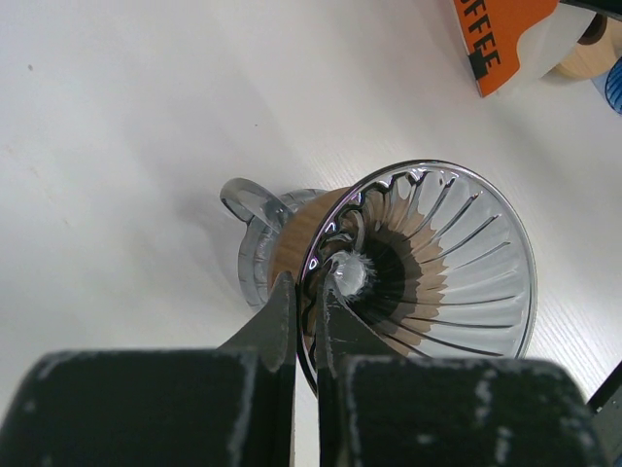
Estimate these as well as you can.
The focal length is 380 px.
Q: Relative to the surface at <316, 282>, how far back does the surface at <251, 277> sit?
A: approximately 14.1 centimeters
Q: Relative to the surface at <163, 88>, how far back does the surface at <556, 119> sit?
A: approximately 10.9 centimeters
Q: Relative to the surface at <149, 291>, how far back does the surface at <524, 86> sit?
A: approximately 10.2 centimeters
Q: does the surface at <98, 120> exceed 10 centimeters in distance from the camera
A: yep
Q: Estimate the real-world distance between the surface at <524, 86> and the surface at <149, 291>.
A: approximately 38.2 centimeters
